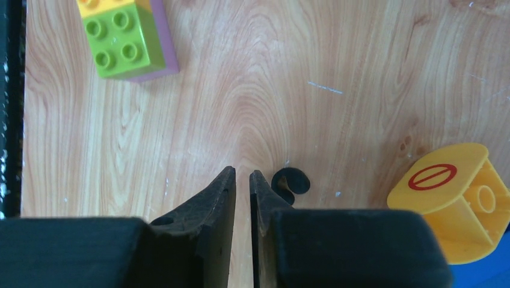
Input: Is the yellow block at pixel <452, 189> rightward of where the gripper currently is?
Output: yes
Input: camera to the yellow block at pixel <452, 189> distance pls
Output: 120mm.
